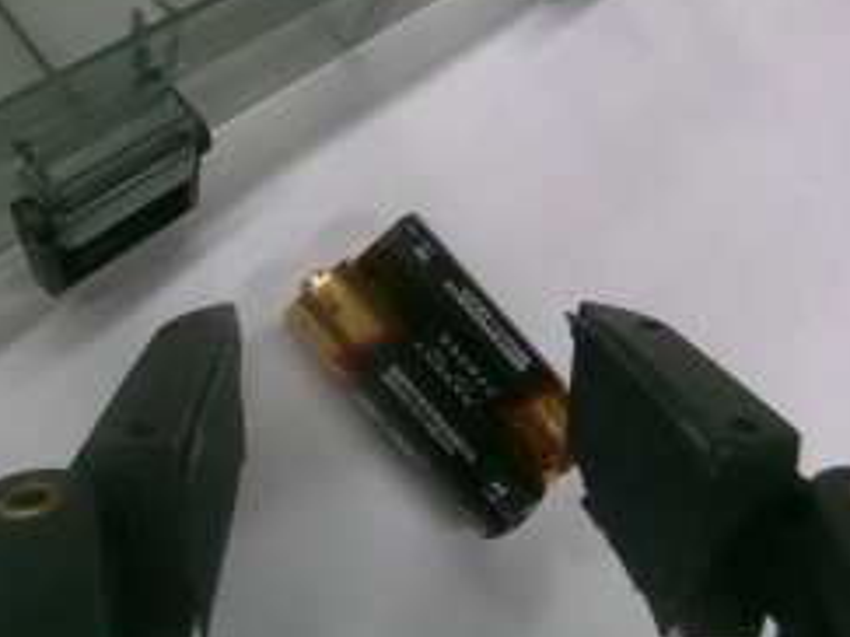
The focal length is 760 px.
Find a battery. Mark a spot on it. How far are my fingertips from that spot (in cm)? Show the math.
Where the fingertips would meet: at (397, 366), depth ≈ 11.4 cm
Battery: at (390, 313), depth ≈ 12.1 cm
Forward = object depth − fingertip depth = 12.1 − 11.4 = 0.7 cm
Right of the fingertips ≈ -0.1 cm
Down from the fingertips ≈ -0.8 cm
Total distance = √(forward² + right² + down²) = √(0.7² + (-0.1)² + (-0.8)²) = 1.1 cm
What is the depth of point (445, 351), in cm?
12.2
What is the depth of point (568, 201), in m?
0.153
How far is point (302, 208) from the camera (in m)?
0.134
